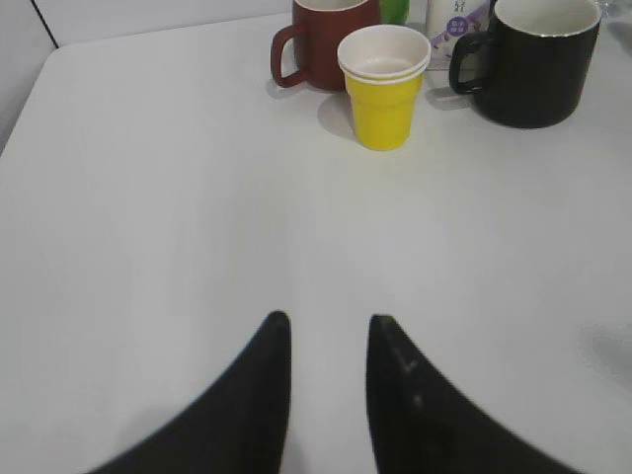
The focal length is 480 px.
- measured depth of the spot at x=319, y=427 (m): 0.274
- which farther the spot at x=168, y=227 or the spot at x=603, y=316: spot at x=168, y=227
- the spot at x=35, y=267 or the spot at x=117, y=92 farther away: spot at x=117, y=92
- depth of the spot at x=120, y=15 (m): 0.600
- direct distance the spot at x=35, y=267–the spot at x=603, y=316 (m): 0.400
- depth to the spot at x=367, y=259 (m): 0.347
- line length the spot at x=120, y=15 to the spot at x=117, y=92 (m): 0.130
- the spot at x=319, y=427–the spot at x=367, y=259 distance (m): 0.120
